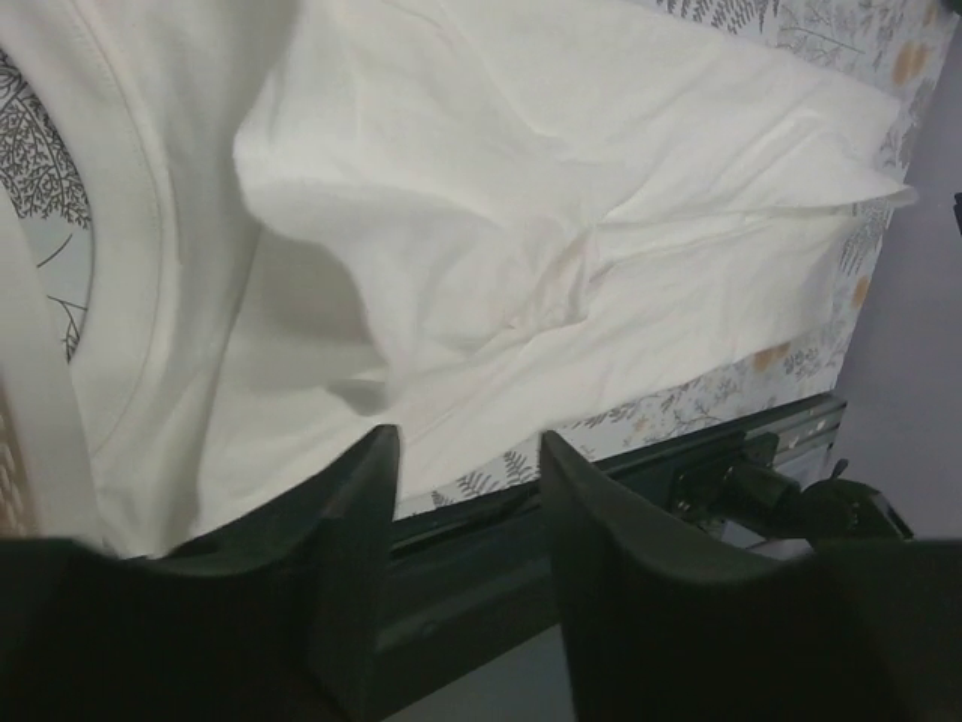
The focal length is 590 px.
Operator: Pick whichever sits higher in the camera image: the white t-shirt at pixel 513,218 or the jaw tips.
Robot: the white t-shirt at pixel 513,218
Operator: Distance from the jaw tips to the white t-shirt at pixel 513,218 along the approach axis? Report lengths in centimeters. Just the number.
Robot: 18
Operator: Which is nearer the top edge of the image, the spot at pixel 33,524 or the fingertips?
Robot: the fingertips
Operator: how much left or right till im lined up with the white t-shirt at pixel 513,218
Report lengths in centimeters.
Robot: 2 right
